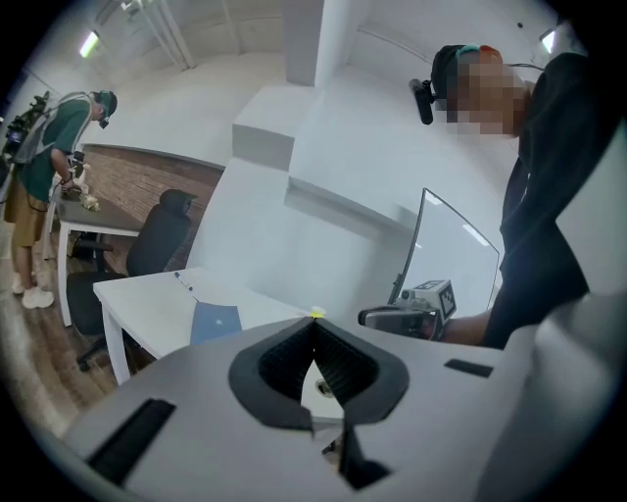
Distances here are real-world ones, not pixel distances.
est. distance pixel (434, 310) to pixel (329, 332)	221mm.
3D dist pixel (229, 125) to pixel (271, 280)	1271mm.
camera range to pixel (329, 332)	93mm.
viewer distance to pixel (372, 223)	1076mm.
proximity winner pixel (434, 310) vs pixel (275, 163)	Pixel (434, 310).
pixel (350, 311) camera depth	1034mm.
